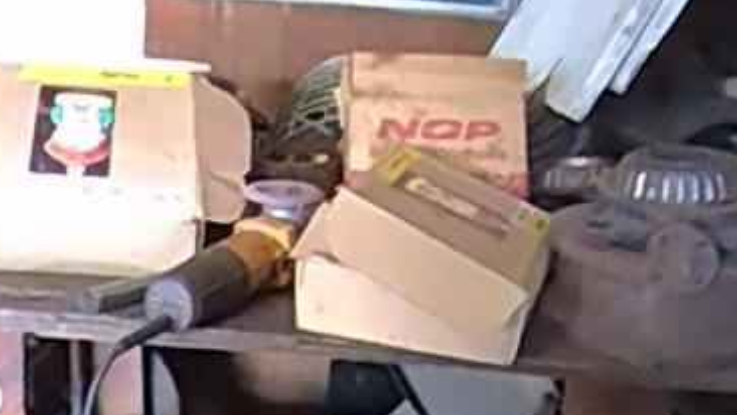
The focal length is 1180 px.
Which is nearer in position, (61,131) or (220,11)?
(61,131)

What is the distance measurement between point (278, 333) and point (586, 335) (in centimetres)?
31.3

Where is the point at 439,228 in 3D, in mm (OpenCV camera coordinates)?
(67, 20, 1106)

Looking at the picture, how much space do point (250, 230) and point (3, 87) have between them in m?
0.301

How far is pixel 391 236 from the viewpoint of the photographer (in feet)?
3.374

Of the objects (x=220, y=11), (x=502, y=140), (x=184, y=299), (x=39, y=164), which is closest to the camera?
(x=184, y=299)

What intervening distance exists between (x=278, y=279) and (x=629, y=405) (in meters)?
0.389

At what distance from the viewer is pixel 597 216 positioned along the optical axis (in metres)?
1.167

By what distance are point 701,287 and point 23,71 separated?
0.745 meters

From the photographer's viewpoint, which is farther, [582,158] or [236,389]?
[236,389]

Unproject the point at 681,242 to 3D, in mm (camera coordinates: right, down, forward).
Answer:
(287, 32, 1066)

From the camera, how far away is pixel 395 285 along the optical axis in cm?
101.2

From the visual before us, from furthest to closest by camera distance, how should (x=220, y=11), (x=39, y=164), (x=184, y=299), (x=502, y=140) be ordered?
(x=220, y=11) > (x=502, y=140) > (x=39, y=164) > (x=184, y=299)

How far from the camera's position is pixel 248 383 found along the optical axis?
2223 mm

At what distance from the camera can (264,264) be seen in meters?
1.182

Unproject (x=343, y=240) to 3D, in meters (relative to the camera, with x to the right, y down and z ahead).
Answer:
(-0.022, 0.029, 1.041)

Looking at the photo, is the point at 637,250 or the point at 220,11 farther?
the point at 220,11

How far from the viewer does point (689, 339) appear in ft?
3.718

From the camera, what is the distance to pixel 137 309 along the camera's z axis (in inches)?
41.76

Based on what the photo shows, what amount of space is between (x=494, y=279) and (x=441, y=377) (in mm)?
672

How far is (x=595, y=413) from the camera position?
124.2cm

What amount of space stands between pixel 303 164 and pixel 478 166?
352mm

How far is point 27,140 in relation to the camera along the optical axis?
121.6 centimetres
